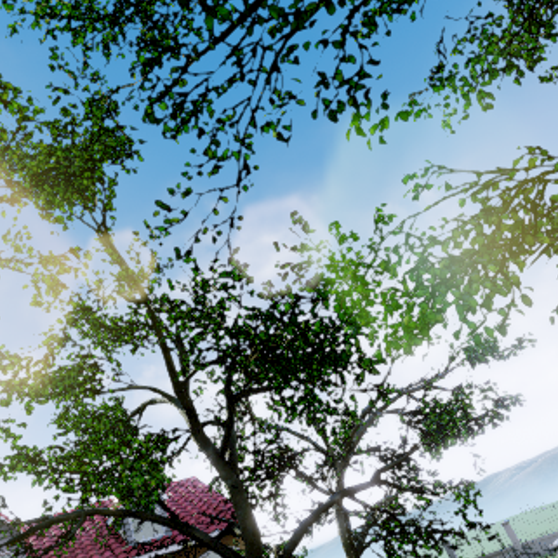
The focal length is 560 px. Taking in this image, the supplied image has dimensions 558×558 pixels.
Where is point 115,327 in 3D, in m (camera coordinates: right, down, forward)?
(-4.65, 1.33, 14.92)

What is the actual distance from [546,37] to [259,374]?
8.69 m

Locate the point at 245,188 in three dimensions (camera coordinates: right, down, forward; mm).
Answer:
(-573, -1355, 8230)

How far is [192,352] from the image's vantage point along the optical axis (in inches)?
465

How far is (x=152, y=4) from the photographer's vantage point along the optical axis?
9.07 metres

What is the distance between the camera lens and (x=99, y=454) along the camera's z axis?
34.3 ft

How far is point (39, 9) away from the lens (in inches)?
333

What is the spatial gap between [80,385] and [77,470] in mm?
3875

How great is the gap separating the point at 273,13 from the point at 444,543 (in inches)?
1597

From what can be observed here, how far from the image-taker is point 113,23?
889 cm

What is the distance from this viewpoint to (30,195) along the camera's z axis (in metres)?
11.5

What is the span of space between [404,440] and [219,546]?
5964mm

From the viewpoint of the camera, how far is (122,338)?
14.9 metres

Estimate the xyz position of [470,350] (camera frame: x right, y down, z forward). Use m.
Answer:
(13.69, 5.23, 45.18)

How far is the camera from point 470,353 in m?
44.9

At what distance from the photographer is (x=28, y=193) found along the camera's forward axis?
11775 millimetres
